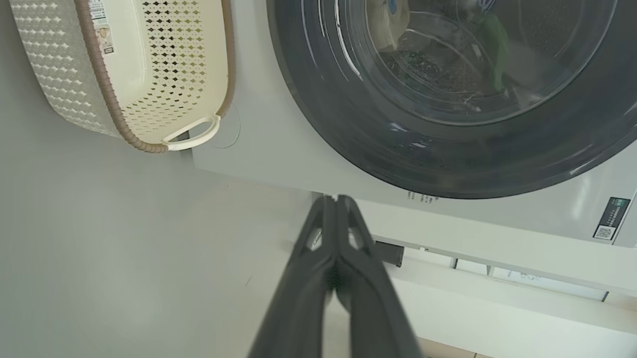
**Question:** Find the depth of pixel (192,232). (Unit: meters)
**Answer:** 0.745 m

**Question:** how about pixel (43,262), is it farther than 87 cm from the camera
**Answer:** no

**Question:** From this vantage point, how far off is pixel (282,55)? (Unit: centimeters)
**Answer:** 43.7 cm

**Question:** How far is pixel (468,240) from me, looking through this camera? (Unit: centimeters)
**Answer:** 128.1 cm

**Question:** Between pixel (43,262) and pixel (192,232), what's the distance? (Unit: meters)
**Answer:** 0.308 m

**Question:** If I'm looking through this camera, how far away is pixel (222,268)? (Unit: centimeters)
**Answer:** 88.0 cm

